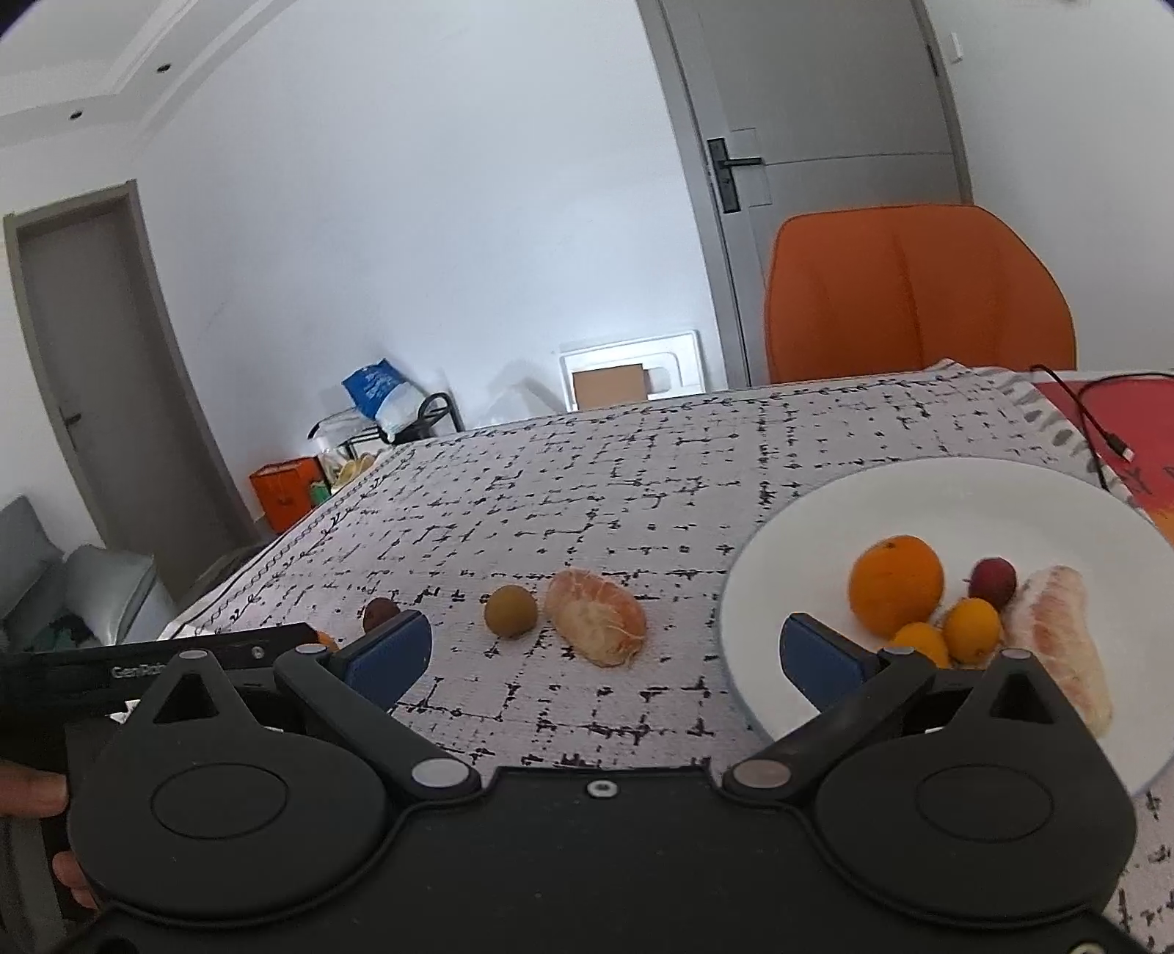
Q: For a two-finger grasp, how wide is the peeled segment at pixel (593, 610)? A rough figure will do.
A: 4 centimetres
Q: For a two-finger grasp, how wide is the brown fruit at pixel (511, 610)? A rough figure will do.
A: 3 centimetres
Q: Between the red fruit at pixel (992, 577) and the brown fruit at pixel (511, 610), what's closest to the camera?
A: the red fruit
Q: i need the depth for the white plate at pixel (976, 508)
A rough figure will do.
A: 23 centimetres
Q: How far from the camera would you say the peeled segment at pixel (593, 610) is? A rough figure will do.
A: 25 centimetres
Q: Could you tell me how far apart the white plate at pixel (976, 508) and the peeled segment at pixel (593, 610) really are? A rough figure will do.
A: 20 centimetres
